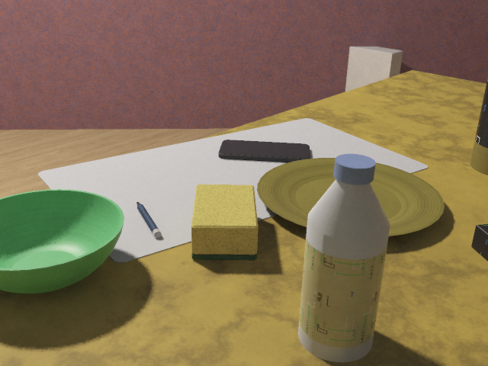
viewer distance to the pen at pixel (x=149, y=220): 65.0 centimetres
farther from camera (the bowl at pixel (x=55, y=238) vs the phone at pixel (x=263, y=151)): The phone
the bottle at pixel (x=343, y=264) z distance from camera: 41.8 centimetres
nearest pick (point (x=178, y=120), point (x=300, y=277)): Point (x=300, y=277)
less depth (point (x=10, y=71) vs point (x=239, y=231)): Point (x=239, y=231)
